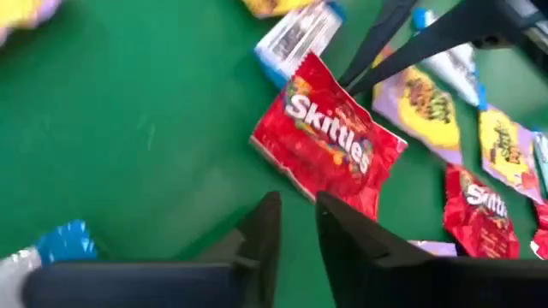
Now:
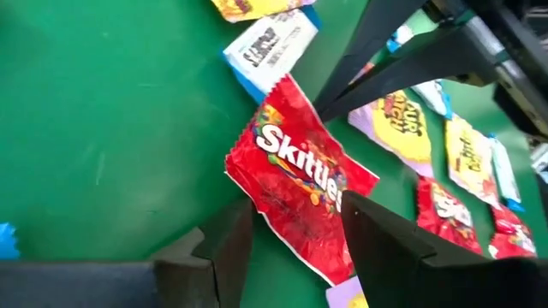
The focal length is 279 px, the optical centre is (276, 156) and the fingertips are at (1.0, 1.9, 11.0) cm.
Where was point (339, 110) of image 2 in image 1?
[365, 84]
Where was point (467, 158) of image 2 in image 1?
[504, 150]
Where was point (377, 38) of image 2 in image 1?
[401, 7]
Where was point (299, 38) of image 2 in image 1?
[325, 30]
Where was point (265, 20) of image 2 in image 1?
[293, 14]
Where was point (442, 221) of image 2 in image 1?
[472, 208]
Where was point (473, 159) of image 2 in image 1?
[510, 151]
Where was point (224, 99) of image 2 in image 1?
[254, 91]
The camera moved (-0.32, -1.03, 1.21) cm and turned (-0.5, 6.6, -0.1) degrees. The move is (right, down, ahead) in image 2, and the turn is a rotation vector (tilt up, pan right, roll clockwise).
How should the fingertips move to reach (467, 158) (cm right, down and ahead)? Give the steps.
In image 1: (504, 150)
Lens distortion: small
With the camera's turn undone = (504, 150) rotated by (0.5, -6.6, 0.1) degrees = (455, 148)
Disparity in x = 455 - 467 = -12 px
Pixels from centre = 455 - 276 = 179 px
Depth = (focal length * move right - pixels from centre * move ahead) / disparity = (279 * (-0.32) - 179 * 1.21) / (-12) = (-89.28 - 216.59) / (-12) = -305.87 / (-12) = 25.5 cm
Right of the camera: about 17.8 cm
Down from the camera: about 0.2 cm
From the fingertips = (right, down, depth) - fingertips = (17.8, 0.2, 25.5) - (1.0, 1.9, 11.0) = (16.8, -1.7, 14.5) cm
If I closed now, would that point be between the fingertips? no
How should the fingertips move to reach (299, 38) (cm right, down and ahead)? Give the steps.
In image 1: (325, 30)
Lens distortion: small
With the camera's turn undone = (325, 30) rotated by (0.5, -6.6, 0.1) degrees = (293, 29)
Disparity in y = 29 - 38 = -9 px, too small to triangulate
Depth by eye: about 15.6 cm
Right of the camera = (x - centre x) * depth / focal length = (299 - 276) * 15.6 / 279 = 1.3 cm
Down from the camera = (y - centre y) * depth / focal length = (38 - 156) * 15.6 / 279 = -6.6 cm
From the fingertips = (right, down, depth) - fingertips = (1.3, -6.6, 15.6) - (1.0, 1.9, 11.0) = (0.3, -8.5, 4.6) cm
If I closed now, would that point be between the fingertips? no
